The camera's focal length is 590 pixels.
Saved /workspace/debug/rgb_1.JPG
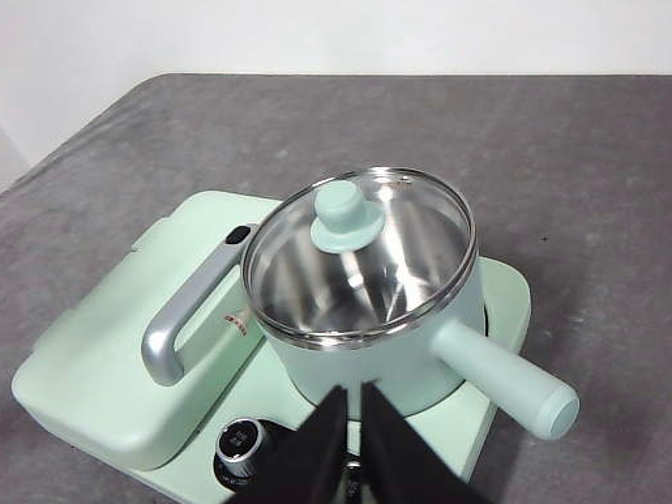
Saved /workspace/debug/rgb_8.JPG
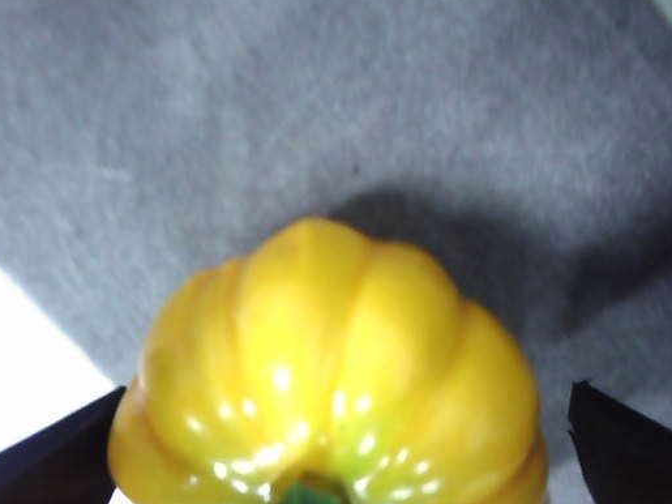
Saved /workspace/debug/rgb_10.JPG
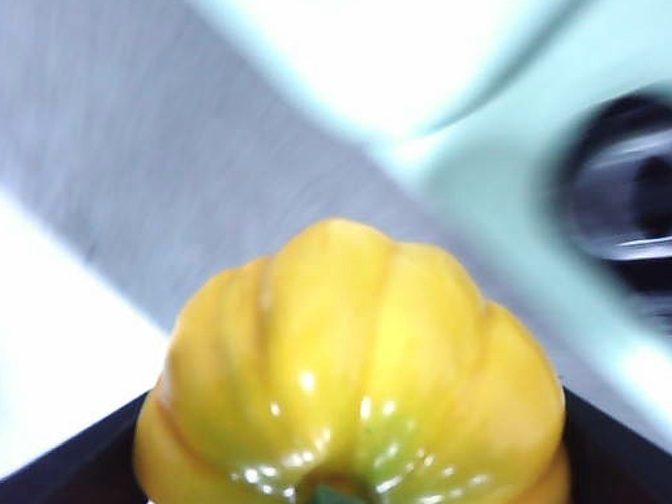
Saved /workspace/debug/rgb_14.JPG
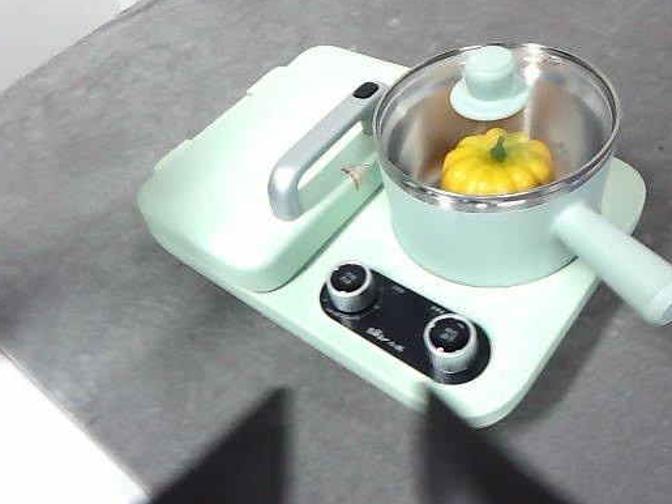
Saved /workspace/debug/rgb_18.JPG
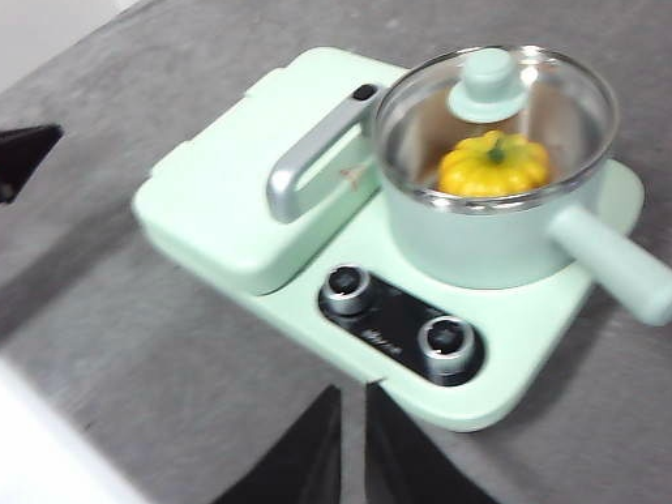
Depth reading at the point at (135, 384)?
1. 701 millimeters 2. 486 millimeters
2. 486 millimeters
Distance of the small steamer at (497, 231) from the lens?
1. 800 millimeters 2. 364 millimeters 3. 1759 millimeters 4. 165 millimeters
2. 364 millimeters
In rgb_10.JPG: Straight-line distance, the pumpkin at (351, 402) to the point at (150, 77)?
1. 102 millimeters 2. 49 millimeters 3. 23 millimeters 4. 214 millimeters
4. 214 millimeters
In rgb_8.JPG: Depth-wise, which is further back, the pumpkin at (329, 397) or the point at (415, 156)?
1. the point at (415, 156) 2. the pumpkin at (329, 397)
1. the point at (415, 156)
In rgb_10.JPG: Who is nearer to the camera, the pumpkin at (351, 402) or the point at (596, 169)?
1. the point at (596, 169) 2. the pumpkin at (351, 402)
2. the pumpkin at (351, 402)
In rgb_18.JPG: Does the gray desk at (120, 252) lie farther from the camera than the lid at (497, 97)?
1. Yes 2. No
1. Yes
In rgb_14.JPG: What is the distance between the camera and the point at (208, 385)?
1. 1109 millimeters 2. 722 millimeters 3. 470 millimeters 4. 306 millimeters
3. 470 millimeters
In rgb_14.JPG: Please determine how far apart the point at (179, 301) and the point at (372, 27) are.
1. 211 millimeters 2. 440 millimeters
2. 440 millimeters
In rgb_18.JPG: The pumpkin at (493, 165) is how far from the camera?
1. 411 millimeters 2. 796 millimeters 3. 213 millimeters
1. 411 millimeters
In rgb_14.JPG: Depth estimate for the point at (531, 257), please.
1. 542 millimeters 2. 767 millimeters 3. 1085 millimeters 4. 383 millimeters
4. 383 millimeters
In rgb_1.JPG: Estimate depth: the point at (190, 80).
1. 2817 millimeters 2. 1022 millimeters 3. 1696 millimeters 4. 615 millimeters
2. 1022 millimeters
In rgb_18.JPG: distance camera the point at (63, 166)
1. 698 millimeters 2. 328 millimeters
1. 698 millimeters
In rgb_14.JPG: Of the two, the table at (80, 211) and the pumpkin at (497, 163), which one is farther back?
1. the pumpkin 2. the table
2. the table
